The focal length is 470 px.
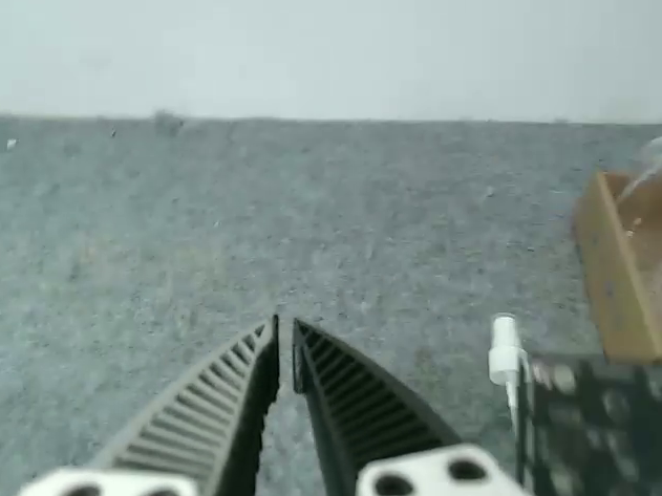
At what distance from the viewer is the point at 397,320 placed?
0.375 meters

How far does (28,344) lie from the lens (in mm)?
370

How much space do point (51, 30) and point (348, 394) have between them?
2.011 feet

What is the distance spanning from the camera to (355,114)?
0.614 m

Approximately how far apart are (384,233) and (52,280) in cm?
29.8

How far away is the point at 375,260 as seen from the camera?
1.398ft

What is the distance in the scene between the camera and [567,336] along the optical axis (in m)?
0.365

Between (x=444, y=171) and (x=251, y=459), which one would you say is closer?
(x=251, y=459)

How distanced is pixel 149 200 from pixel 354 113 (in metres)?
0.280

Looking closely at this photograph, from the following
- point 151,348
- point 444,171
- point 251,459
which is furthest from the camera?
point 444,171

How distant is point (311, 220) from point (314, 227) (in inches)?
0.40

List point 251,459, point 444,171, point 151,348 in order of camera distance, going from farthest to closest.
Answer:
point 444,171
point 151,348
point 251,459

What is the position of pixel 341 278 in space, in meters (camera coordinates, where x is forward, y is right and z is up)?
(0.409, 0.009, -0.026)

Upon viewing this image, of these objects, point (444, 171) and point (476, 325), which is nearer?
point (476, 325)

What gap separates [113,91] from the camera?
0.602 metres

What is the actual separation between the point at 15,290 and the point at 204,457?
0.411 metres

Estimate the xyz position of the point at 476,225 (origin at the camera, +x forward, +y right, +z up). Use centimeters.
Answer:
(45.5, 14.0, 2.1)

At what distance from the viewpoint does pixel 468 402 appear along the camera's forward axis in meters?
0.327

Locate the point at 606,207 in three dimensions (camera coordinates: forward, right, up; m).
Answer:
(0.390, 0.226, 0.034)

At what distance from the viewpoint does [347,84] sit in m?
0.590

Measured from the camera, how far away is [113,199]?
1.552 feet

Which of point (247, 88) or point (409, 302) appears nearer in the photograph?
point (409, 302)

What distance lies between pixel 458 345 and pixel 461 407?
50 millimetres
